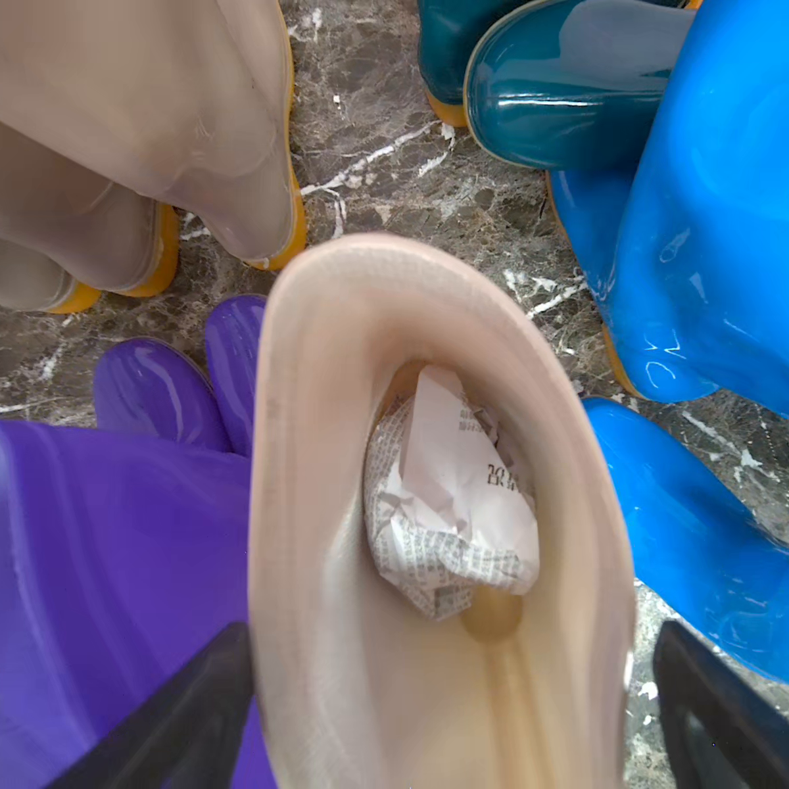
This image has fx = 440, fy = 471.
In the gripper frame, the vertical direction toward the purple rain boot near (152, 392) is down.
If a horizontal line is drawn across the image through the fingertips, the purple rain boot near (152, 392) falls above it.
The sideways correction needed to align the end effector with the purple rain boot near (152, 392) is 0.218 meters to the left.
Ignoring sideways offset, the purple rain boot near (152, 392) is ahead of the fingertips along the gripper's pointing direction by 0.226 meters.
